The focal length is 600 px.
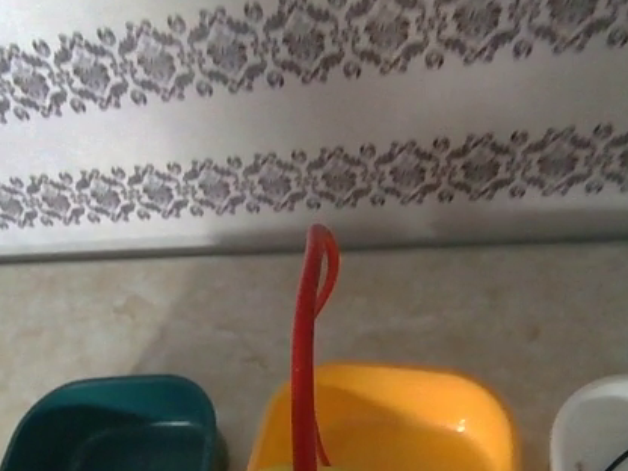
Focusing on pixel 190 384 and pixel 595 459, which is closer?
pixel 595 459

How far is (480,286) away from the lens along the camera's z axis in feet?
1.656

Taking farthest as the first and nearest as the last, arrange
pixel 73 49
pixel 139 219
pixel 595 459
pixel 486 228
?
pixel 139 219
pixel 486 228
pixel 73 49
pixel 595 459

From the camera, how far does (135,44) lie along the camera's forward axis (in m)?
0.457

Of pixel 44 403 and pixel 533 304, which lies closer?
pixel 44 403

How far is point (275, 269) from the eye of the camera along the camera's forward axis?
22.47 inches

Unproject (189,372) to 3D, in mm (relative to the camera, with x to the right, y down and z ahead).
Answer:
(-110, 120, 513)

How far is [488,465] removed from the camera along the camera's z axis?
15.54 inches

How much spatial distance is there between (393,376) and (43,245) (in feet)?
1.485

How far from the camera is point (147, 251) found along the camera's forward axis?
0.644 meters

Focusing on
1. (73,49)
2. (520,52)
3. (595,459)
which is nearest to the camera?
(595,459)

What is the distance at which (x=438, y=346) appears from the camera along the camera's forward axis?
0.476 metres

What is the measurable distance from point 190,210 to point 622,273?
15.31 inches

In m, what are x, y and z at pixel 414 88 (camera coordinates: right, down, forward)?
(0.074, -0.109, 0.451)

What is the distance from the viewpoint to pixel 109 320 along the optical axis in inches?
22.62

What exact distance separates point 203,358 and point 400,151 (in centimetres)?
24.7

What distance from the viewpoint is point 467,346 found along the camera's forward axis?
0.470m

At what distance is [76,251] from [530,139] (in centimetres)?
48.6

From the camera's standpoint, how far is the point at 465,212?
1.750ft

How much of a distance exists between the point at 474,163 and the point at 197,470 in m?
0.330

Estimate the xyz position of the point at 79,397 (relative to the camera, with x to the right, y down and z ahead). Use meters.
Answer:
(-0.184, 0.127, 0.452)

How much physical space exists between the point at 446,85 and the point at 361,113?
68 mm
